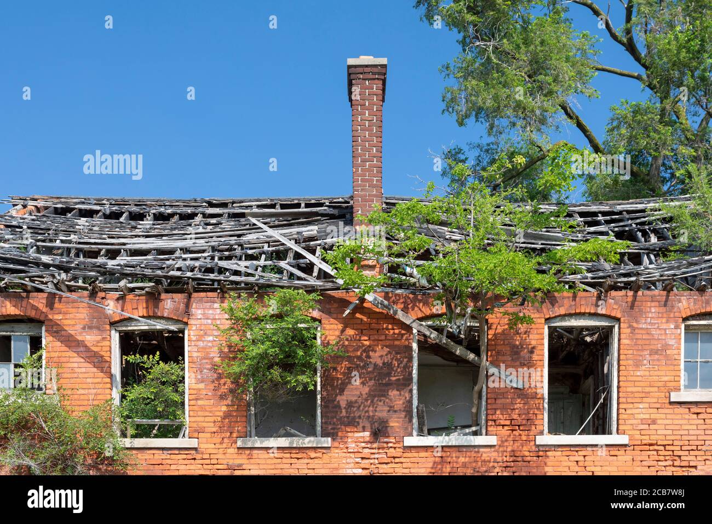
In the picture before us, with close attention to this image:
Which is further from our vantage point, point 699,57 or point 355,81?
point 699,57

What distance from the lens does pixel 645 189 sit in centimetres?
2217

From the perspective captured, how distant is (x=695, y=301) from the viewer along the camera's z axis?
11.3m

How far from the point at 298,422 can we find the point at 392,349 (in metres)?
5.07

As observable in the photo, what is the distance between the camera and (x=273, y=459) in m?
11.3

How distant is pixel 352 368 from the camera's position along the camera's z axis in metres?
11.4

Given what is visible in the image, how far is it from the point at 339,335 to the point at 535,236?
4032mm

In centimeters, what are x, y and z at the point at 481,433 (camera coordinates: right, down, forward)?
(198, 270, 1142)

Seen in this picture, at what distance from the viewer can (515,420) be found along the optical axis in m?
11.3

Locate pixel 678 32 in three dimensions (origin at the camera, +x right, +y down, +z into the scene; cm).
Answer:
(950, -678, 2139)

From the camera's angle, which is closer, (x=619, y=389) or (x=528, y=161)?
(x=619, y=389)

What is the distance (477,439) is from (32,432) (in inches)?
264

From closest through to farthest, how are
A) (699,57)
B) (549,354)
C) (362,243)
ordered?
(362,243) → (549,354) → (699,57)

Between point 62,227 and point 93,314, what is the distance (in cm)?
274

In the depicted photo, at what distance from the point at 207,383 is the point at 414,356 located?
3289 millimetres

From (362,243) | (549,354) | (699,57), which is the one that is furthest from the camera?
(699,57)

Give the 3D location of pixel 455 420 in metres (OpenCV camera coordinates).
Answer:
(2.19, 3.46, 15.87)

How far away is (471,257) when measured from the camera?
9.92 meters

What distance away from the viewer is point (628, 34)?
24.3 metres

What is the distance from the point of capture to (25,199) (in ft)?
48.6

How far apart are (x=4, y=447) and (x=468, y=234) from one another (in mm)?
7924

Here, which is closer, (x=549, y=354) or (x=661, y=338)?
(x=661, y=338)

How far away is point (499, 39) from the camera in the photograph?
21.8 m
